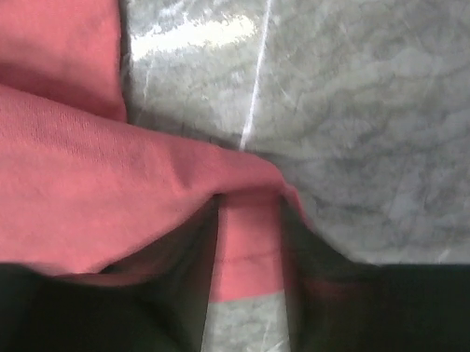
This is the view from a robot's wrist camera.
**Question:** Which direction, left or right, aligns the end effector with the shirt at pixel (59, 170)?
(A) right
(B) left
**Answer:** B

